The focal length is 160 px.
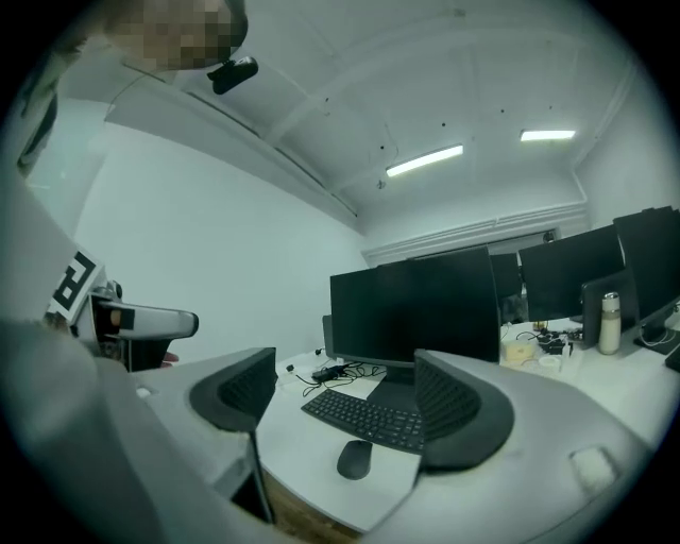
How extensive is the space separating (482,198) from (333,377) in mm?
3909

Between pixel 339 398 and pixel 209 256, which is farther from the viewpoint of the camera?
pixel 209 256

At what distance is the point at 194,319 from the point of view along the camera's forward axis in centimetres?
13.4

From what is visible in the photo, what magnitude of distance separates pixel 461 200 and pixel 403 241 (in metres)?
1.534

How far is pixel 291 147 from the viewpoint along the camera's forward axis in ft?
7.356

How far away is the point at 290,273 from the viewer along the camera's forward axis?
5.737ft

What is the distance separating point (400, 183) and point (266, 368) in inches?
151.51

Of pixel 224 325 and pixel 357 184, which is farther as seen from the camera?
pixel 357 184

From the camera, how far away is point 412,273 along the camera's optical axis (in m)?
0.452

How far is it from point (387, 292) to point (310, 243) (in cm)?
180.3

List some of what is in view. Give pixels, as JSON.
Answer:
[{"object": "mouse", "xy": [353, 458]}]

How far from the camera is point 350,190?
3387 millimetres

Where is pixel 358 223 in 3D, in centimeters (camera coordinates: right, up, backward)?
(48.5, 125.8, -405.7)

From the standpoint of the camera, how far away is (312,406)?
400mm

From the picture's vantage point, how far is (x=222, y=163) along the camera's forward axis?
1.219 m

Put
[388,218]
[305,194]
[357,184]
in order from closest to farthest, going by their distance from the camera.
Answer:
[305,194] < [357,184] < [388,218]

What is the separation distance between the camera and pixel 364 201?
375.6cm

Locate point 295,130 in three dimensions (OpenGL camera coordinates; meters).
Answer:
(-0.674, 2.176, -1.946)
